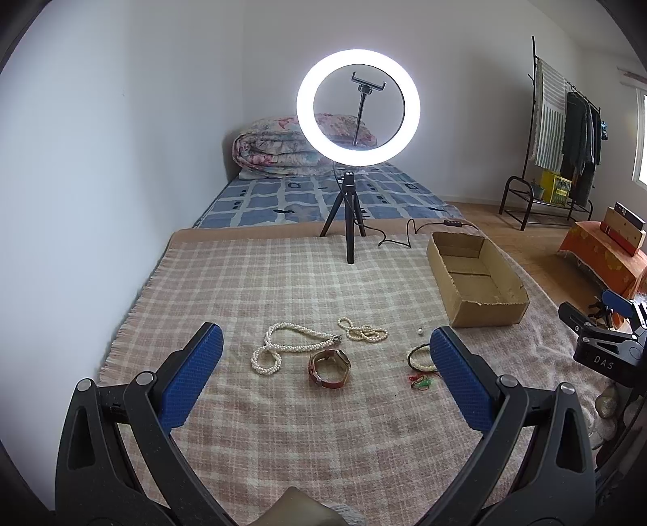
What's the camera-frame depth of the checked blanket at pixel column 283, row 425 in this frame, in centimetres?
26 centimetres.
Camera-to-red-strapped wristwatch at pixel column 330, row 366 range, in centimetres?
34 centimetres.
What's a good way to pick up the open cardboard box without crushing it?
Grip one side wall gently.
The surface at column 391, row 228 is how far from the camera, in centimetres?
72 centimetres.
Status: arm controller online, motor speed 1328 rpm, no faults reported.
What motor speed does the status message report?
The reported motor speed is 1328 rpm.
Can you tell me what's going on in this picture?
Black robot grippers with blue pads reach over a checked cloth holding a rope, a watch and an open box, with a lit ring light on a tripod behind them.
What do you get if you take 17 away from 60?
Taking 17 away from 60 leaves 43.
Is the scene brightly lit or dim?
Brightly lit.
